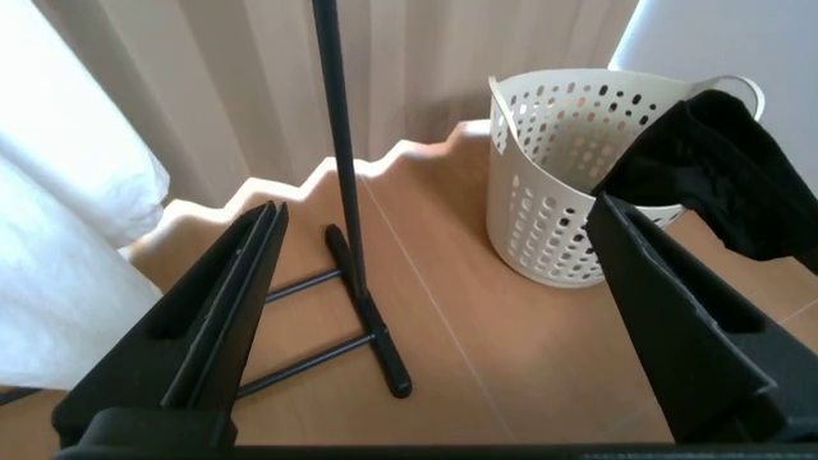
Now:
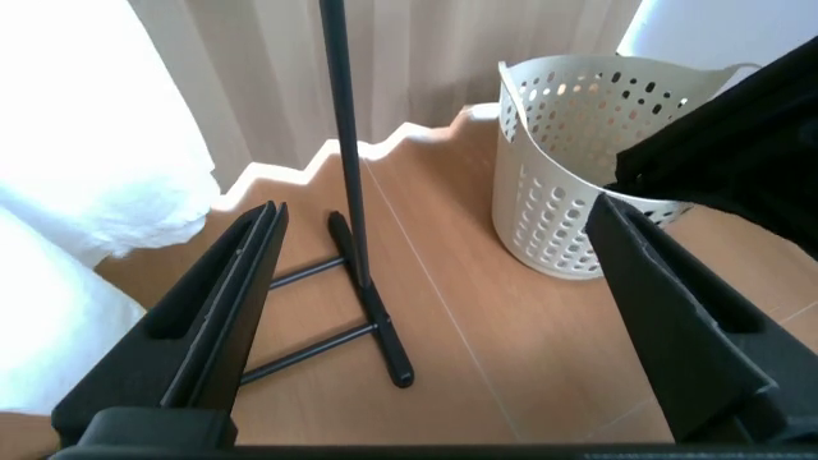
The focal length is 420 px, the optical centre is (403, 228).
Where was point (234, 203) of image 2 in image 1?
[231, 215]
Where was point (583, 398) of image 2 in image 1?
[580, 405]
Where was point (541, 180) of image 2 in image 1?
[532, 190]
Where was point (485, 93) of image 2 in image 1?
[479, 111]
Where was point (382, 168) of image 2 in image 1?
[379, 184]
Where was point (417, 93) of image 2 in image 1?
[413, 110]
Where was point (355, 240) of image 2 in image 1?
[352, 253]
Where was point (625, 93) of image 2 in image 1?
[613, 106]
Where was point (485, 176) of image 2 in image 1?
[479, 189]
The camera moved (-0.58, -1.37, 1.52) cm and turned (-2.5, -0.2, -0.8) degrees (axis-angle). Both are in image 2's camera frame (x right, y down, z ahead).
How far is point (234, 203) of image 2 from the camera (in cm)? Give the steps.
Same point in image 1: (231, 215)
Lens distortion: small
With the camera's turn undone = (231, 215) rotated by (2.5, 0.2, 0.8) degrees = (233, 194)
Disparity in y = 194 - 203 = -9 px, too small to triangulate
Estimated depth ~ 97.6 cm
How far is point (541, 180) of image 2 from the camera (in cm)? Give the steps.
Same point in image 1: (532, 190)
Lens distortion: small
With the camera's turn undone = (532, 190) rotated by (2.5, 0.2, 0.8) degrees = (535, 173)
Disparity in y = 173 - 180 = -7 px, too small to triangulate
Estimated depth ~ 66.6 cm
